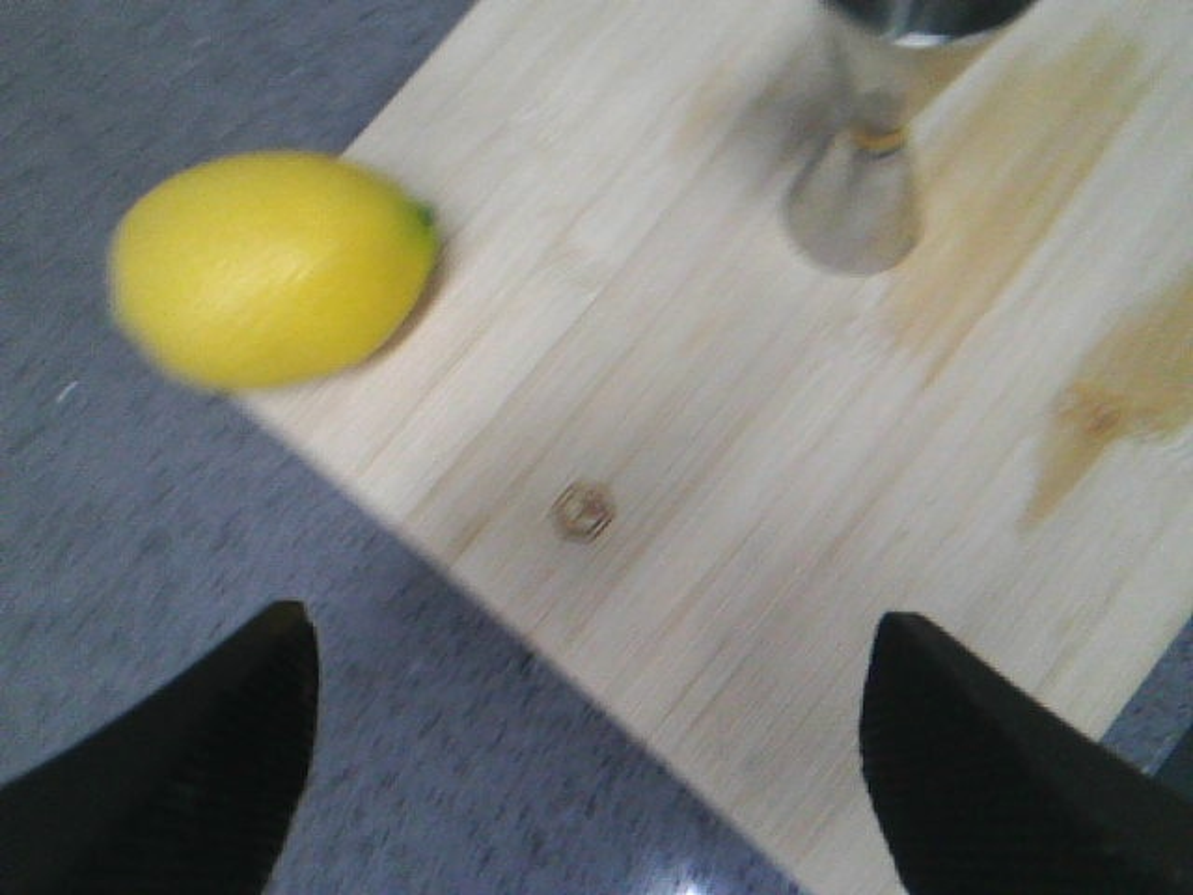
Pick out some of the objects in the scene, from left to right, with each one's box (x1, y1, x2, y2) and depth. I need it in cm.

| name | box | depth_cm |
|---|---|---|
| yellow lemon | [108, 151, 438, 390] | 23.0 |
| wooden cutting board | [244, 0, 1193, 895] | 26.4 |
| silver metal jigger | [785, 0, 1035, 274] | 27.4 |

